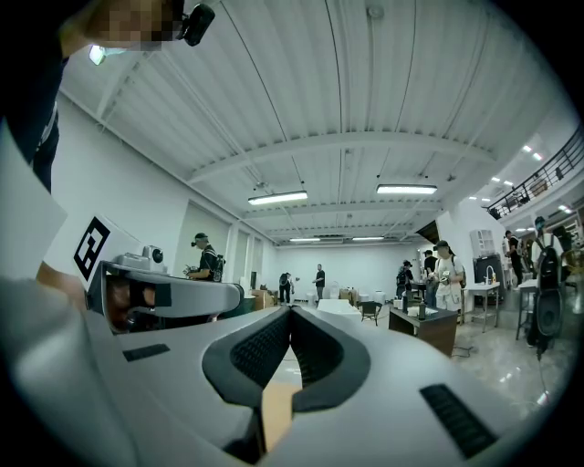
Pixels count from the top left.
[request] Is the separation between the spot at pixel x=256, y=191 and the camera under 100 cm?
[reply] no
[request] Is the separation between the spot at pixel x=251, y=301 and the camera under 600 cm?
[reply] yes
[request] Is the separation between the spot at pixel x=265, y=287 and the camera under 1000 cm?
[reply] yes
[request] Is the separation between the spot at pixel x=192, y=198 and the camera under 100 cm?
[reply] no
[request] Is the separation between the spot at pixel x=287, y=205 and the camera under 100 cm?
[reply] no
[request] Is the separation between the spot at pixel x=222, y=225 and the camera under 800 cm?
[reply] yes
